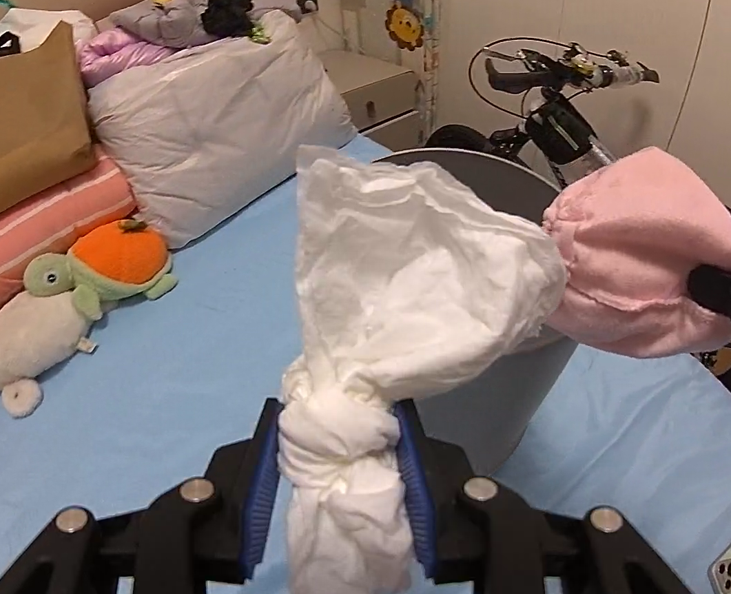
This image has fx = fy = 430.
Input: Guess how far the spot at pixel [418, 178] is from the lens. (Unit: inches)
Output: ~4.1in
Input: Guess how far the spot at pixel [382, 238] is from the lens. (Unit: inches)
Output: ~4.0in
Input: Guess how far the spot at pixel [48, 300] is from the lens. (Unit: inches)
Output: ~20.3in
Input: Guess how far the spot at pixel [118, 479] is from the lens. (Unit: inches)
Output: ~16.8in
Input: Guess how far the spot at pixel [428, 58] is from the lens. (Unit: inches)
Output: ~49.9in
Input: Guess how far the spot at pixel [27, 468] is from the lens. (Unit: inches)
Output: ~16.4in
